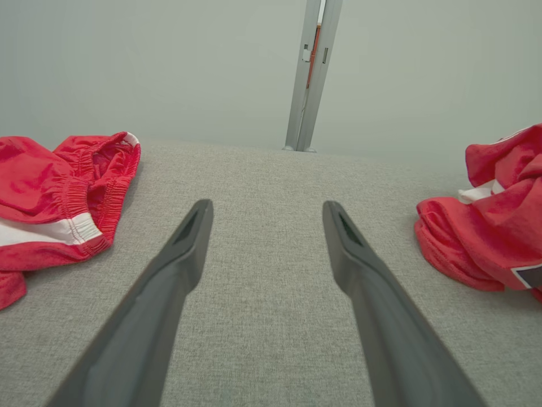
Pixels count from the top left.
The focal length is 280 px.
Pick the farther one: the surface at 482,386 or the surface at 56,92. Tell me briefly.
My answer is the surface at 56,92.
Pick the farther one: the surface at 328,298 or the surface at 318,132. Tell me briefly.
The surface at 318,132 is the farther one.
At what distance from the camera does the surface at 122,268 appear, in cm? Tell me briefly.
It's about 21.4 cm away.
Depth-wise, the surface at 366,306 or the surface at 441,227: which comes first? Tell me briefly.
It looks like the surface at 366,306 is nearer.
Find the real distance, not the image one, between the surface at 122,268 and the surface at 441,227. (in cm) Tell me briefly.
About 28.3 cm, straight-line.
